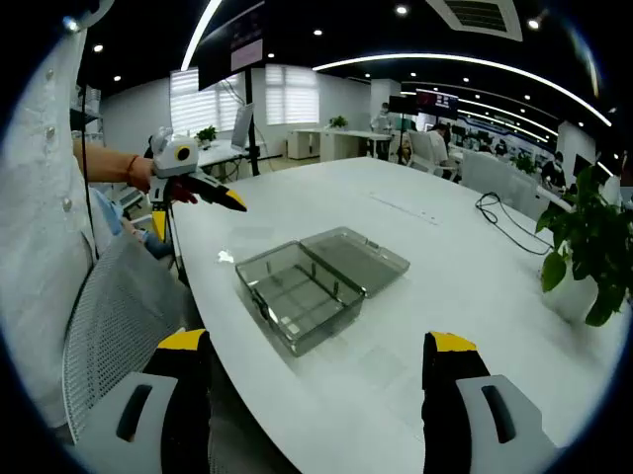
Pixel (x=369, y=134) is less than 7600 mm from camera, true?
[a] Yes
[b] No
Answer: a
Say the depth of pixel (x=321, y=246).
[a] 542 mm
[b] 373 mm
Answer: b
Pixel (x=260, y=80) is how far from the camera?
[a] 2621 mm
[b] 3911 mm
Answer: b
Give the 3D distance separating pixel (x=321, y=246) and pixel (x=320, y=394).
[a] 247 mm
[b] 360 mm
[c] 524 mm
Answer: a
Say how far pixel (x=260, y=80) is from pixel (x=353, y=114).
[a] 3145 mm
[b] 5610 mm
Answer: a
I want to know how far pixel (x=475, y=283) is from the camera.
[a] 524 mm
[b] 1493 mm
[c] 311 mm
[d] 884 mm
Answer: c
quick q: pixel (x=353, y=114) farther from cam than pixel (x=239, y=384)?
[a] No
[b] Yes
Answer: b
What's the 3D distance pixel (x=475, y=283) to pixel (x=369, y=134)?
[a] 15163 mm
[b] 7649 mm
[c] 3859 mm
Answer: c
